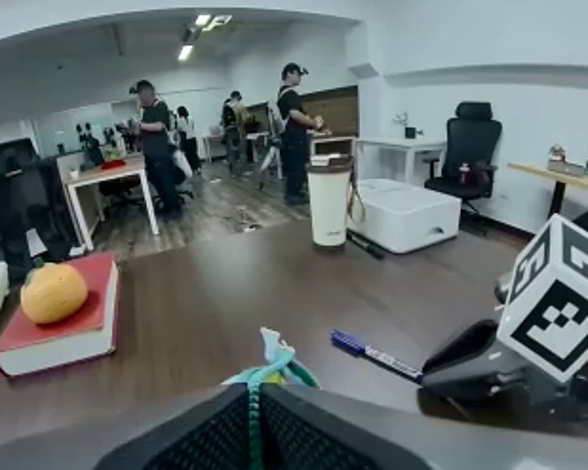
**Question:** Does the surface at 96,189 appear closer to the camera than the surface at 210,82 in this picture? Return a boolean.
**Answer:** True

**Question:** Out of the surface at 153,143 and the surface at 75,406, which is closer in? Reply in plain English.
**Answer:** The nearer one is the surface at 75,406.

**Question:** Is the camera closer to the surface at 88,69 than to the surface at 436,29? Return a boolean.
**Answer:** False

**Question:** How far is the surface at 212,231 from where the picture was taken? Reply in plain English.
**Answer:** 2.78 m or so.

